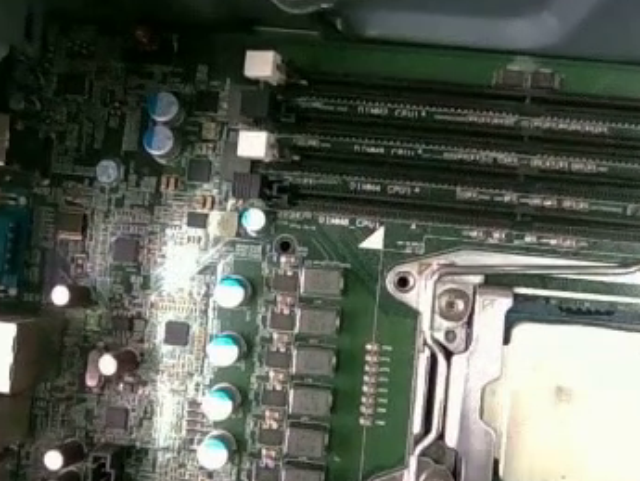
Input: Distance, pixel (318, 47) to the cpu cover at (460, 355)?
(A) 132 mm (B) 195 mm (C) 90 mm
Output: C
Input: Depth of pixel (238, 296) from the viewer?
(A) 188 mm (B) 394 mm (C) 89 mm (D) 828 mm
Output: A
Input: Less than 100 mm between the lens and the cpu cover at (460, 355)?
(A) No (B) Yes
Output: A
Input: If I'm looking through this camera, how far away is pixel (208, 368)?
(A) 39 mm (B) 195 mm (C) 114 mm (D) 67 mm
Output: B
